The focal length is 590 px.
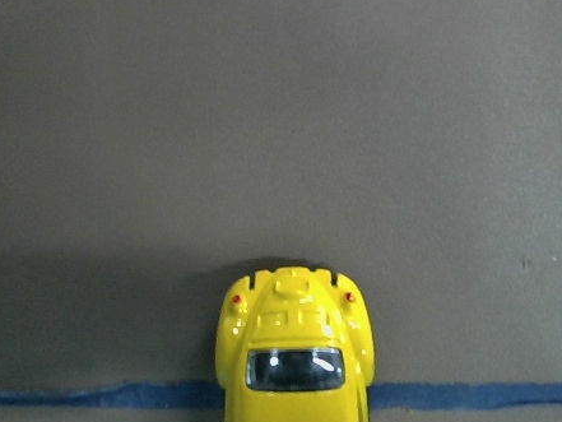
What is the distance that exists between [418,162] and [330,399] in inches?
3.06

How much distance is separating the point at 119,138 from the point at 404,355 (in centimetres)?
11.9

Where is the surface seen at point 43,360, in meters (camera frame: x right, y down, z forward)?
(-0.082, 0.051, 0.203)

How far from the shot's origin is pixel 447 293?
195mm

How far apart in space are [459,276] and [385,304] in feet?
0.085

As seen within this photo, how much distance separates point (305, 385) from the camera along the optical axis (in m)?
0.165

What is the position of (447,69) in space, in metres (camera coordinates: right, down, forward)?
(0.052, -0.044, 0.182)

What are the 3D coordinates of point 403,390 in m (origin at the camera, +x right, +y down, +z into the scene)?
(0.042, 0.061, 0.202)

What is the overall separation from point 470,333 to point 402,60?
0.304 ft

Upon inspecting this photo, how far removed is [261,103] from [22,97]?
0.250 feet

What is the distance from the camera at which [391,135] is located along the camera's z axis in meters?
0.186

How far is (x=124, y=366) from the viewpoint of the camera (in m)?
0.202

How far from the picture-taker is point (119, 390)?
0.204 metres

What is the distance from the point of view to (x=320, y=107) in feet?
0.606

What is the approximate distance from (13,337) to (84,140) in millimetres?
73

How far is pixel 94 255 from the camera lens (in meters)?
0.196

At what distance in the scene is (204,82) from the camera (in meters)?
0.184

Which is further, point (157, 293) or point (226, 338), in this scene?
point (157, 293)

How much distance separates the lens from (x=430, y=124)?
185 millimetres
